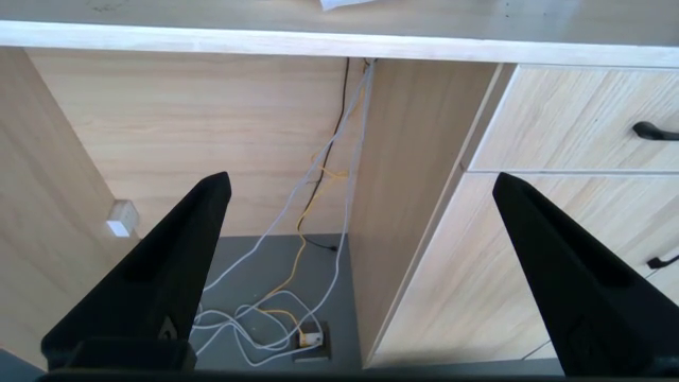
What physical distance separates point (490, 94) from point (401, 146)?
0.961ft

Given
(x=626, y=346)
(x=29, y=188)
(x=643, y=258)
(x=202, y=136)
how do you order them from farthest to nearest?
(x=202, y=136) → (x=29, y=188) → (x=643, y=258) → (x=626, y=346)

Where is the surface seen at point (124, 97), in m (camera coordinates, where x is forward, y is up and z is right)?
(0.818, 0.240, -0.500)

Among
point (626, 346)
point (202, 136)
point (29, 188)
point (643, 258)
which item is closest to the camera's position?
point (626, 346)

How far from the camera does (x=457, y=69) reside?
0.398 m

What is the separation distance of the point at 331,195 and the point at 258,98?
382mm

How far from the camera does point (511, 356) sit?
0.866 metres

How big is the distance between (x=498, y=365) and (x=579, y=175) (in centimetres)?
70.3

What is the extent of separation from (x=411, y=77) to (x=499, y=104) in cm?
28.0

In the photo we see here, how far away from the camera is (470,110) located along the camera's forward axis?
356 mm

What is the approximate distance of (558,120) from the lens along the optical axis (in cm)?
30.8

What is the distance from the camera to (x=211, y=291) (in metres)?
1.107

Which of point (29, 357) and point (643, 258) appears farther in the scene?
point (29, 357)

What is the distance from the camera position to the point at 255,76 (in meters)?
0.799

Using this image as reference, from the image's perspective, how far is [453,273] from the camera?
526 millimetres

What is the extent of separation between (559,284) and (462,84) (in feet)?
1.078

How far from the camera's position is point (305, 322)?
3.471 feet

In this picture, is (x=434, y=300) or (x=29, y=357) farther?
(x=29, y=357)

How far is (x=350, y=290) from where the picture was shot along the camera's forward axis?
113.0 centimetres

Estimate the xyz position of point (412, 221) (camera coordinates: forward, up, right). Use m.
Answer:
(0.545, -0.032, 0.108)

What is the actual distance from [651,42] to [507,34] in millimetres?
110

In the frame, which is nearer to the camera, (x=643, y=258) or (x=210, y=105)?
(x=643, y=258)

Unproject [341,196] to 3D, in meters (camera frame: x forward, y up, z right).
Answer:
(1.103, 0.011, 0.000)
